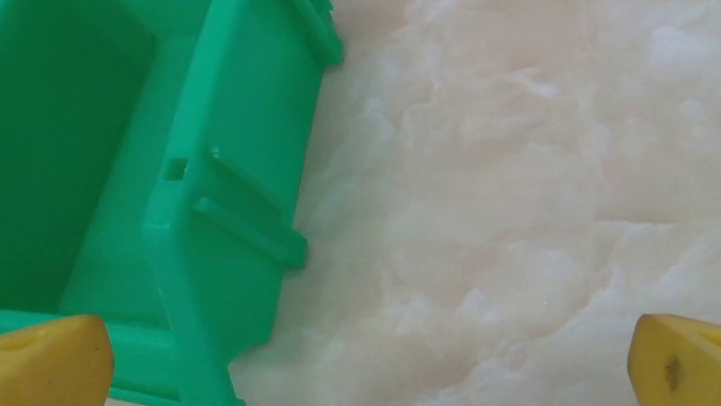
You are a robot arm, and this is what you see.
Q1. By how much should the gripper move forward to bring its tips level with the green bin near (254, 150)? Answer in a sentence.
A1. In the pointing direction, the distance still to close between the jaws and the green bin near (254, 150) is 8.7 centimetres.

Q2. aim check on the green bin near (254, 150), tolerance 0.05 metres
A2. yes

